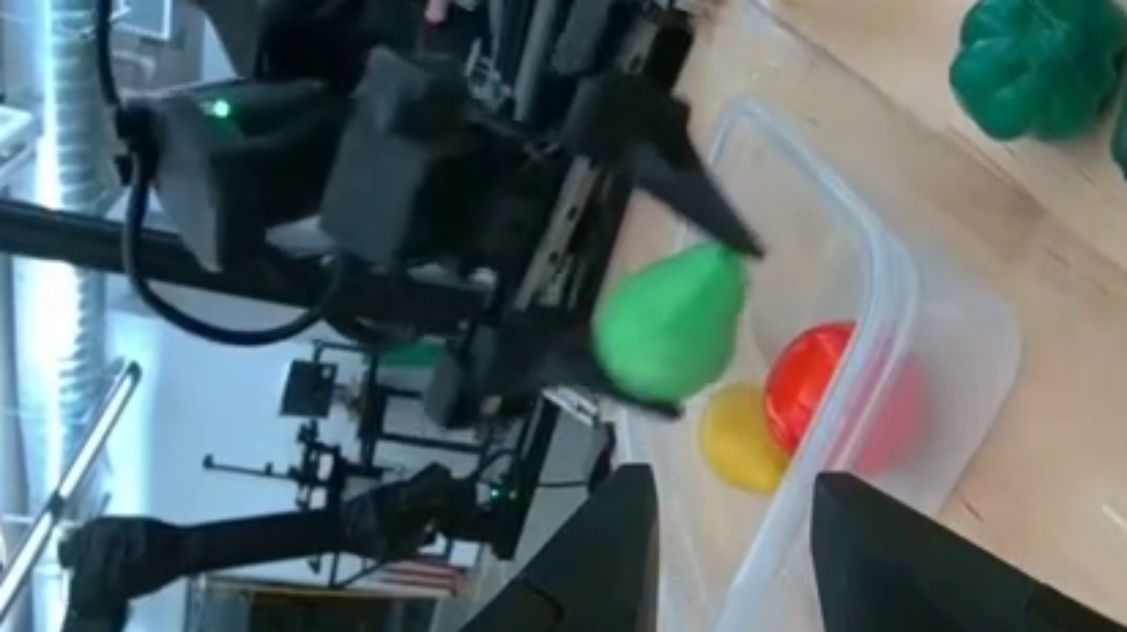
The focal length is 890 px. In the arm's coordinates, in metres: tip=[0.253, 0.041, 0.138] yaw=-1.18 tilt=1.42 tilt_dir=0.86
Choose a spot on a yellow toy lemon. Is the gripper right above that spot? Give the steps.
Yellow toy lemon: at (742, 455)
Where the gripper would land: right of the picture
Gap right in the picture ~ -0.190 m
Gap up in the picture ~ 0.155 m
Picture right, in the arm's axes = (cos(yaw), sin(yaw)) = (cos(-1.18), sin(-1.18)) = (0.381, -0.925)
Picture up, in the arm's axes = (-sin(yaw), cos(yaw)) = (0.925, 0.381)
Move = gap right * picture right + gap up * picture up = -0.190 * (0.381, -0.925) + 0.155 * (0.925, 0.381) = (0.071, 0.235) m
Target = tip + move = (0.253, 0.041) + (0.071, 0.235) = (0.324, 0.276) m
Distance to move = sqrt(0.071**2 + 0.235**2) = 0.245 m
Lined up (within 0.02 m)? 0.245 >= 0.02, so no
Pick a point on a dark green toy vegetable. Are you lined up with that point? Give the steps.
Dark green toy vegetable: at (1035, 72)
Where the gripper would land: right of the picture
Gap right in the picture ~ -0.003 m
Gap up in the picture ~ 0.159 m
Picture right, in the arm's axes = (cos(yaw), sin(yaw)) = (cos(-1.18), sin(-1.18)) = (0.381, -0.925)
Picture up, in the arm's axes = (-sin(yaw), cos(yaw)) = (0.925, 0.381)
Move = gap right * picture right + gap up * picture up = -0.003 * (0.381, -0.925) + 0.159 * (0.925, 0.381) = (0.146, 0.063) m
Target = tip + move = (0.253, 0.041) + (0.146, 0.063) = (0.399, 0.104) m
Distance to move = sqrt(0.146**2 + 0.063**2) = 0.159 m
Lined up (within 0.02 m)? 0.159 >= 0.02, so no
